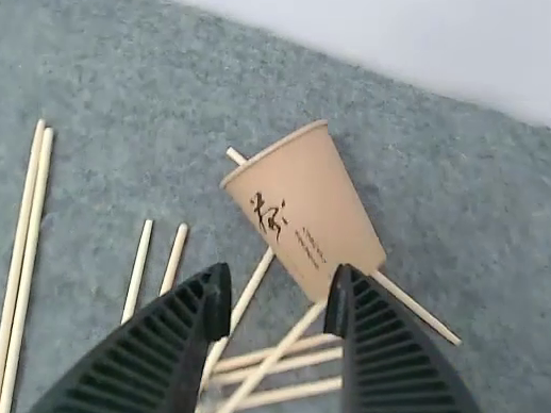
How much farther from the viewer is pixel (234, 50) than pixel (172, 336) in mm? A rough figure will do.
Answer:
263
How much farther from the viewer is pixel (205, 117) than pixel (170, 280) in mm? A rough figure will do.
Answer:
46
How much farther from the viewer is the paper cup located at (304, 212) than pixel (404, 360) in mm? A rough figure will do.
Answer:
163
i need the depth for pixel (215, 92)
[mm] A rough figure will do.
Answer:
350
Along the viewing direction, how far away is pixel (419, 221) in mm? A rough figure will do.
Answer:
331
